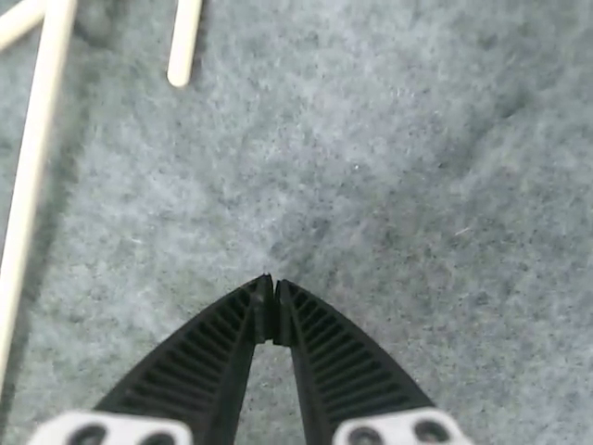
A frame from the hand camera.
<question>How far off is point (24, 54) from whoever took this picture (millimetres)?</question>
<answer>I'd estimate 112 millimetres.</answer>
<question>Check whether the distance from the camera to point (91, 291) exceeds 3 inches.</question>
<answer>Yes</answer>
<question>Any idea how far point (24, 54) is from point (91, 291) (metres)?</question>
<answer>I'd say 0.069 metres.</answer>
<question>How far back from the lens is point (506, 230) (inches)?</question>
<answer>Approximately 5.4 inches.</answer>
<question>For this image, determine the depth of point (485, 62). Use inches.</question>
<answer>Roughly 4.9 inches.</answer>
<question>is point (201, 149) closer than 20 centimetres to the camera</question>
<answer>Yes</answer>
